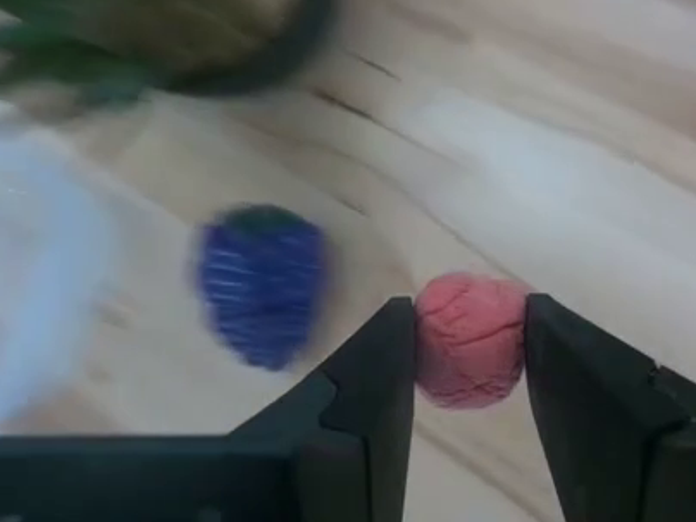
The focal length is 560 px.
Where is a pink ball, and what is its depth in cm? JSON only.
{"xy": [469, 304], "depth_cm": 10.0}
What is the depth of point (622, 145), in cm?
21.3
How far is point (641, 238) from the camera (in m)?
0.208
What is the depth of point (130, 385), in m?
0.248
